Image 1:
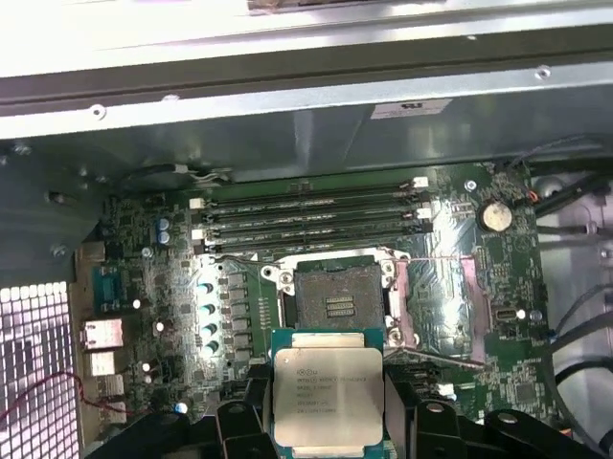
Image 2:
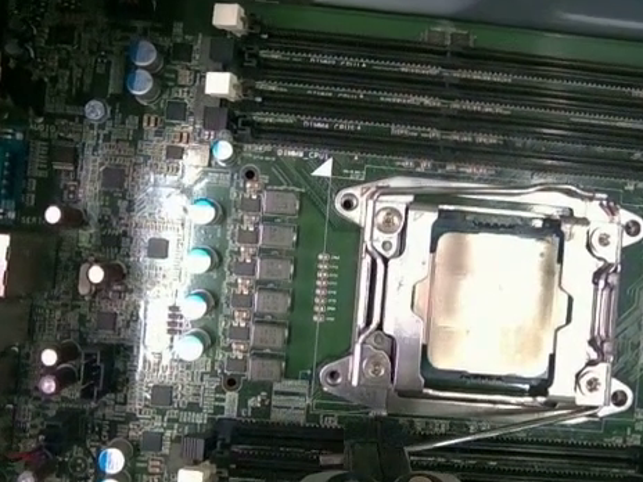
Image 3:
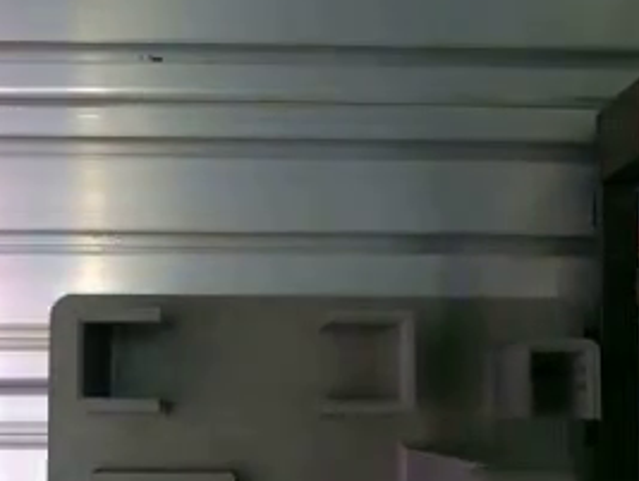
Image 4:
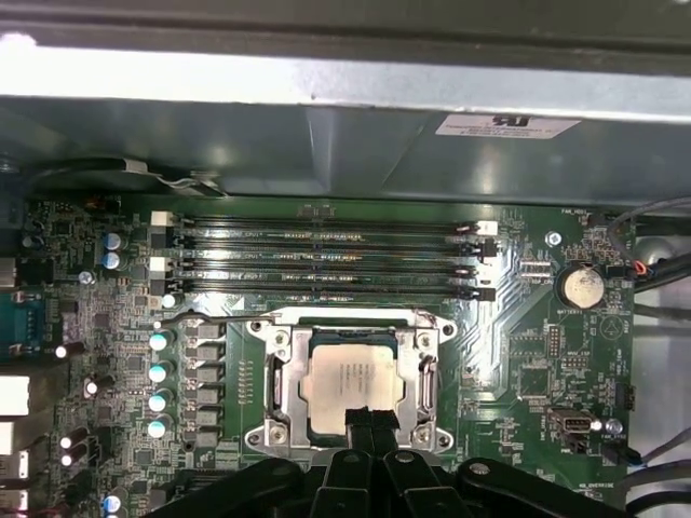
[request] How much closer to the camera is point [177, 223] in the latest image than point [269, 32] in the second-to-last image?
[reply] 21.1 centimeters
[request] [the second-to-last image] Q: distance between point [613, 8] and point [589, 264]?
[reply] 11.0 centimeters
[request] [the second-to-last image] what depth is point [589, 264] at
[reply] 40.3 centimeters
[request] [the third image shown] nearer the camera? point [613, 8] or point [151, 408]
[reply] point [151, 408]
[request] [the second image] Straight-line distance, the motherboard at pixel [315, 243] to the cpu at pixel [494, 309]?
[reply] 6.0 centimeters
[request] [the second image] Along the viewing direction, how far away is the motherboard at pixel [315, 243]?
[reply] 17.7 centimeters
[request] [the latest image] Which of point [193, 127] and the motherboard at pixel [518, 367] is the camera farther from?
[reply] the motherboard at pixel [518, 367]
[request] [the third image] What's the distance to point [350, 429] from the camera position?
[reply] 37.7 centimeters
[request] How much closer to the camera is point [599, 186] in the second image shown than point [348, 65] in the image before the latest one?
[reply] 23.3 centimeters
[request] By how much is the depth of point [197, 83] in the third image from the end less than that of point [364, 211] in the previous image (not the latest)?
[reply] 22.2 centimeters
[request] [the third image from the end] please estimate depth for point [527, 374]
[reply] 17.1 centimeters
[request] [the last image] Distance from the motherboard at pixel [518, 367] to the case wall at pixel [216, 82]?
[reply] 20.4 centimeters
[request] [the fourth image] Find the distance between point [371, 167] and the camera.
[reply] 15.1 centimeters
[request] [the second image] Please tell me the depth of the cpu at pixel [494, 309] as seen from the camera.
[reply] 17.0 centimeters
